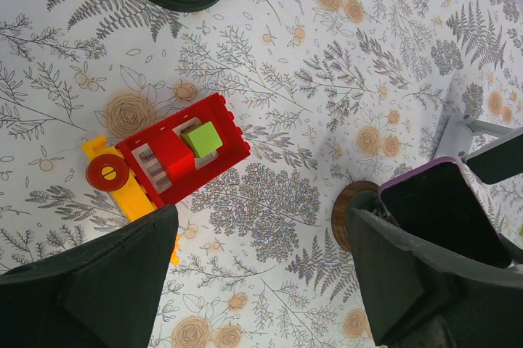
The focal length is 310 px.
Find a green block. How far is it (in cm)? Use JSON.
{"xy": [202, 138], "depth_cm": 27.5}
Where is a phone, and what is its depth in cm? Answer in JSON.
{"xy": [431, 202], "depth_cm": 28.1}
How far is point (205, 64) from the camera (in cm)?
30.4
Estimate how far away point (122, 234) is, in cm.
10.5
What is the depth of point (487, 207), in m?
0.524
